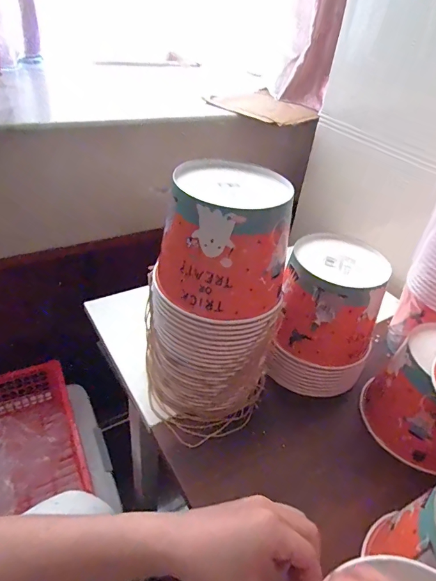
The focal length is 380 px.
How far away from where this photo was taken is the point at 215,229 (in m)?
0.383

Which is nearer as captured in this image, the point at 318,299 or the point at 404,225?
the point at 318,299

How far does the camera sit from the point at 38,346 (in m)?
0.905

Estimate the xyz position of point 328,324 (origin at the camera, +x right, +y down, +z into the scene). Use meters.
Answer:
(0.147, 0.046, 0.511)

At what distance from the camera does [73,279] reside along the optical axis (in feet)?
2.925

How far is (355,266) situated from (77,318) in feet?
2.220

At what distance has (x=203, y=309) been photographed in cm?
43.7

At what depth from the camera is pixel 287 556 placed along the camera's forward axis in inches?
10.08

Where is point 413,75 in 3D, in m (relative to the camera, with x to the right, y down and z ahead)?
(0.407, -0.449, 0.799)

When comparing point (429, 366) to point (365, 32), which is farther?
point (365, 32)

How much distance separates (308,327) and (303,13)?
106.3cm

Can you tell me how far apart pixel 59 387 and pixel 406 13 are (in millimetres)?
1130

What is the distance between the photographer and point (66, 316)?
3.020 ft

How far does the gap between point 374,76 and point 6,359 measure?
1045 mm

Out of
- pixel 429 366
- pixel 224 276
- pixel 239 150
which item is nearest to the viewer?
pixel 224 276

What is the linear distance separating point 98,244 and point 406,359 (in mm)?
700

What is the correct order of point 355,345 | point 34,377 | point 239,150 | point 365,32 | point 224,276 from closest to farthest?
1. point 224,276
2. point 355,345
3. point 365,32
4. point 34,377
5. point 239,150

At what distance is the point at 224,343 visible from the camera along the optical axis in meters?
0.469

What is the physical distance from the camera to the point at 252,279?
1.377ft

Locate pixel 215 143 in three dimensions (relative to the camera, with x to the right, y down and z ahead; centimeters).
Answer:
(-0.8, -38.6, 100.9)

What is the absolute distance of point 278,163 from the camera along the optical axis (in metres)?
1.103

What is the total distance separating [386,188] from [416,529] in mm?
764

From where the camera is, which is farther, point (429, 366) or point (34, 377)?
point (34, 377)
